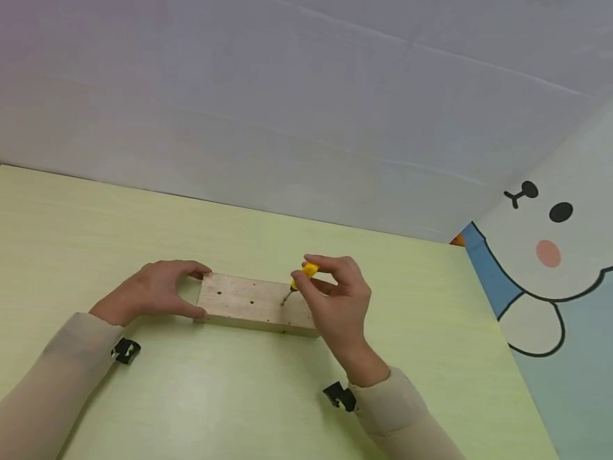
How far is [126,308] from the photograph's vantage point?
393mm

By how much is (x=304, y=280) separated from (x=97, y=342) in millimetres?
246

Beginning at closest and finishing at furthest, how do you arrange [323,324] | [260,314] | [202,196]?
[323,324]
[260,314]
[202,196]

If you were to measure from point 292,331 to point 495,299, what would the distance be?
424 mm

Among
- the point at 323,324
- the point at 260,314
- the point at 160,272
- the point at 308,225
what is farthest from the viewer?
the point at 308,225

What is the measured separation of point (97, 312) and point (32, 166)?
416mm

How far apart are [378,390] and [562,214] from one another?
46.4 centimetres

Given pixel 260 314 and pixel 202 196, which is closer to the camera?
pixel 260 314

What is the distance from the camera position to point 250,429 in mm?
426

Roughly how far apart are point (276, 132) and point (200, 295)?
0.32 metres

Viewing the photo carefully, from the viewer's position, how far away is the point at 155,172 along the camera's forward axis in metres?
0.59

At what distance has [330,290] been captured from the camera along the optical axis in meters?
0.45

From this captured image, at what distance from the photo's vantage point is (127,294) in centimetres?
40.4

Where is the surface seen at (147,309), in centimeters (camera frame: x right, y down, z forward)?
(-20.3, 11.3, 40.8)

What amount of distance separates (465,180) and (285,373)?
512 millimetres

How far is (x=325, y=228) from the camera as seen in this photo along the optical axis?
723 mm

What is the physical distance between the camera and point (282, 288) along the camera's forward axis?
1.785ft

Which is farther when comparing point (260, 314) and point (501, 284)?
point (501, 284)

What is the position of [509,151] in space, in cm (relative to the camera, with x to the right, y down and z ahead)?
(34.8, -15.1, 61.6)

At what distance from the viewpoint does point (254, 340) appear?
0.51m

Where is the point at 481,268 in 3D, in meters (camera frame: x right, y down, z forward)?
(0.362, 0.089, 0.744)

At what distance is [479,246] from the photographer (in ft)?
2.47

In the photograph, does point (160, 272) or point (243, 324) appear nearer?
point (160, 272)
